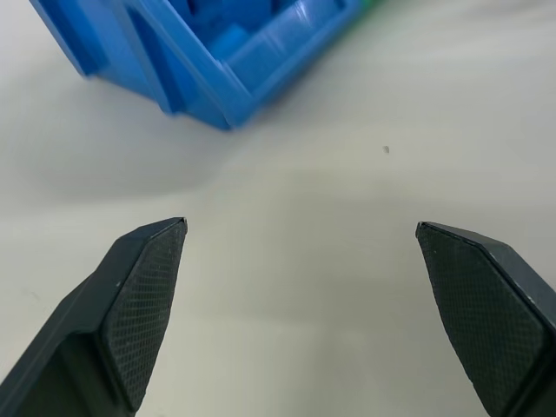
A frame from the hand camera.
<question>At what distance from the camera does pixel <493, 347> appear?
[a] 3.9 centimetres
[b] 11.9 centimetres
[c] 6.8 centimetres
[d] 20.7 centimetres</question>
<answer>c</answer>
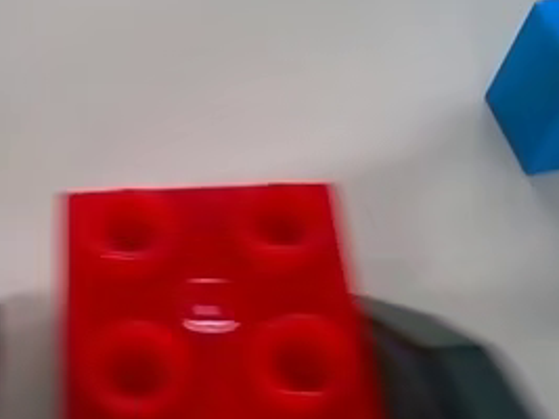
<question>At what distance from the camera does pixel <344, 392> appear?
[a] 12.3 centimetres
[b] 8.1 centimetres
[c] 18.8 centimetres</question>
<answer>b</answer>
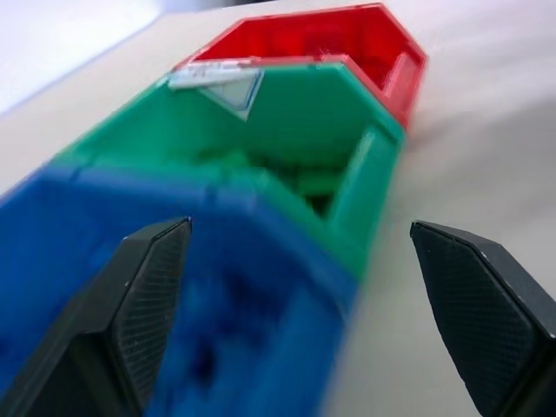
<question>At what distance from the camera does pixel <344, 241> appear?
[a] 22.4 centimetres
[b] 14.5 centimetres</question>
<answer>b</answer>
